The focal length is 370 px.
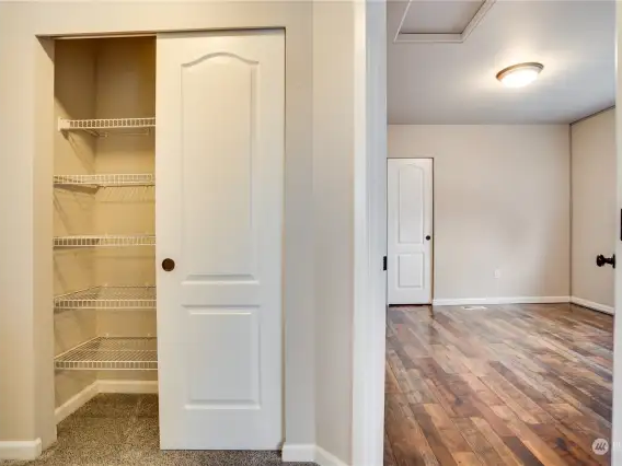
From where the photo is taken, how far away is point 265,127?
6.27 feet

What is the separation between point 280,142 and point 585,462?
84.4 inches

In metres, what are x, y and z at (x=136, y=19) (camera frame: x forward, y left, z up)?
(1.93, 0.89, 1.09)

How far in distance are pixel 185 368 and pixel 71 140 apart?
155 cm

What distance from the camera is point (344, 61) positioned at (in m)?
1.72

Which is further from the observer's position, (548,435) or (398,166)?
(398,166)

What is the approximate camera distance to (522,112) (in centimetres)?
480

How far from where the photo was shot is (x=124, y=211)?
2.56 meters

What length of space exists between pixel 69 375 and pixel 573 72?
4938 millimetres

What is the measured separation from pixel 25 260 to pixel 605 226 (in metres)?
5.95

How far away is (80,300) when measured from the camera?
89.0 inches

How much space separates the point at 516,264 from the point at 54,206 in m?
5.51

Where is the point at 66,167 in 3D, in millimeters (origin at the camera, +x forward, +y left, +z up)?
(2272, 1457, 389)

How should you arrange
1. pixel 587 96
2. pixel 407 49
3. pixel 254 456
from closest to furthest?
pixel 254 456 < pixel 407 49 < pixel 587 96

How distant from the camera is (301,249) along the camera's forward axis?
1865 millimetres

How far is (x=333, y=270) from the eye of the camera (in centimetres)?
175

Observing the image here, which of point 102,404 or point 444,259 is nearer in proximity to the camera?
point 102,404

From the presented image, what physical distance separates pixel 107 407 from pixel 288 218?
1737 mm

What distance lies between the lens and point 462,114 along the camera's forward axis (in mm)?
4900

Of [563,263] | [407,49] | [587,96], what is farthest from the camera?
[563,263]

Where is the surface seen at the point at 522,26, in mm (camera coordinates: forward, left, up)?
(2776, -1609, 1567)

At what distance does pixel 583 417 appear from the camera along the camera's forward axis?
7.04 ft

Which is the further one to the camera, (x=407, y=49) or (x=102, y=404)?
(x=407, y=49)
